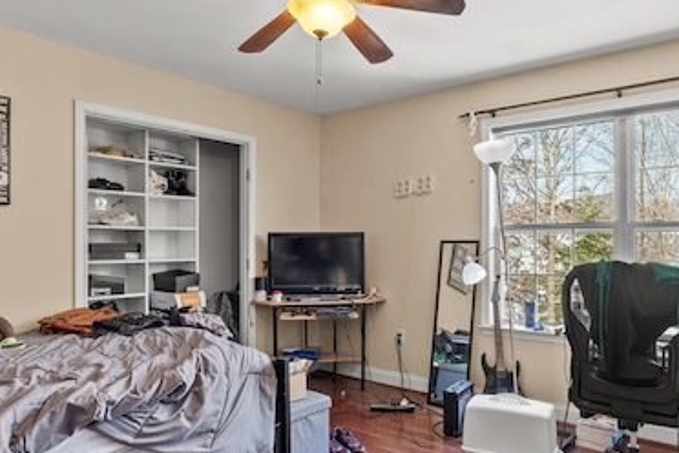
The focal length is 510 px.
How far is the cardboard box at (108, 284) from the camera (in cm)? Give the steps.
Opposite edges: (87, 285), (125, 286)
Real size ≈ 27.9 cm
Size in pixels = √((125 − 87)² + (286 − 285)²) = 38 px
Distance = focal length × real size ÷ size in pixels = 510 × 27.9 ÷ 38 = 374.4 cm
